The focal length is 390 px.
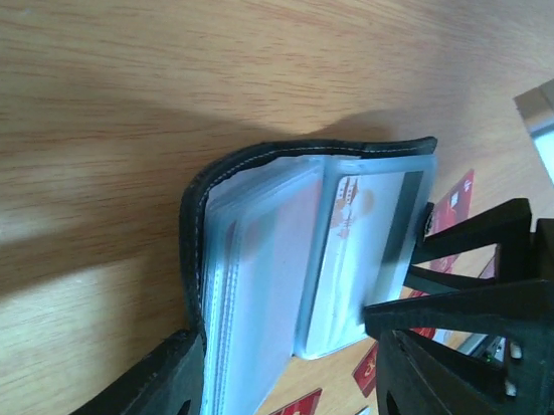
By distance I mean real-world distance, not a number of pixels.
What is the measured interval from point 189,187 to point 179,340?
45mm

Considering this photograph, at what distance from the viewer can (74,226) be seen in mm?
97

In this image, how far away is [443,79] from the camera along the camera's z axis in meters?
0.198

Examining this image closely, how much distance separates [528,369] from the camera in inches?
5.47

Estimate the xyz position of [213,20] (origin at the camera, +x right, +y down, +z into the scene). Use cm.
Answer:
(-1.6, -4.8, 10.3)

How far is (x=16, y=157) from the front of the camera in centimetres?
8.4

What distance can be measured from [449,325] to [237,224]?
0.101 metres

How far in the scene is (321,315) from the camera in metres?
0.166

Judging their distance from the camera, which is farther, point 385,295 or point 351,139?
point 385,295

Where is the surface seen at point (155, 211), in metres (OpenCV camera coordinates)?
(-0.034, 0.001, 0.111)

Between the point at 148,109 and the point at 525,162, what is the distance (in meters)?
0.374

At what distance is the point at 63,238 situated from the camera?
0.096 meters

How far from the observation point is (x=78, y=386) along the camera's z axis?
11.4cm

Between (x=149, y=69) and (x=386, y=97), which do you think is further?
(x=386, y=97)

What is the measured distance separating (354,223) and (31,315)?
111mm

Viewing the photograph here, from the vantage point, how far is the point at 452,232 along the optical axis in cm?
19.8

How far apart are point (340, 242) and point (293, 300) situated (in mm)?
29

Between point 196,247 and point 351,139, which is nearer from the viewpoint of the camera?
point 196,247

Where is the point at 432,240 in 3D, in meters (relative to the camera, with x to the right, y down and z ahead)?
(0.081, 0.017, 0.201)

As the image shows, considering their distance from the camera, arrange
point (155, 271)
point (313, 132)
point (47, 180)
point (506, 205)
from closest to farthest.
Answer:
point (47, 180)
point (155, 271)
point (313, 132)
point (506, 205)

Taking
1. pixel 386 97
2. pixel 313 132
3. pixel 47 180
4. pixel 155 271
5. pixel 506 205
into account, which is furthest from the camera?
pixel 506 205

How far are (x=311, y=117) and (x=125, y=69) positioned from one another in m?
0.068

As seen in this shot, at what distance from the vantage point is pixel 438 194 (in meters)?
0.246
